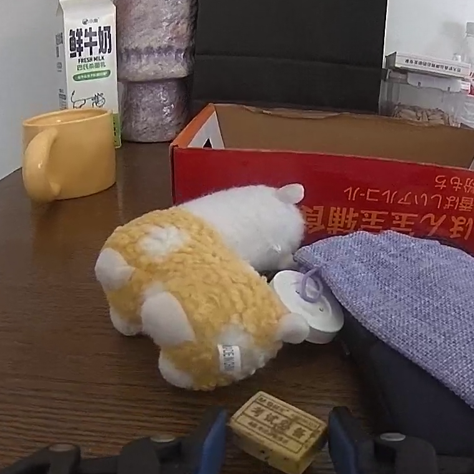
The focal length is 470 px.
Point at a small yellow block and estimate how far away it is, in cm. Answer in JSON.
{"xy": [279, 431], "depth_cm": 15.8}
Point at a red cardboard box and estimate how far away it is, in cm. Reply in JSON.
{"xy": [382, 199], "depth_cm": 30.8}
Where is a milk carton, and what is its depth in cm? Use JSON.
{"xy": [86, 56], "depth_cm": 49.9}
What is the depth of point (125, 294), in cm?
19.9
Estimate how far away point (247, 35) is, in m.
0.545
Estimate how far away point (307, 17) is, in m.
0.529
